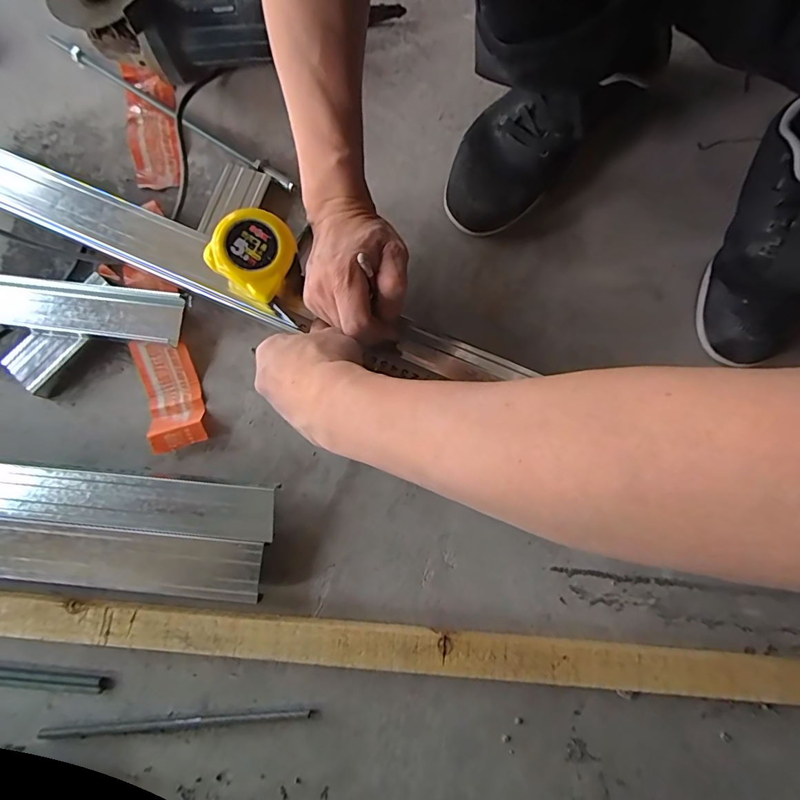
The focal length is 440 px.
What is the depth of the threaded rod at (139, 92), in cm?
47.6
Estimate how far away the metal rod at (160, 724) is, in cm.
37.5
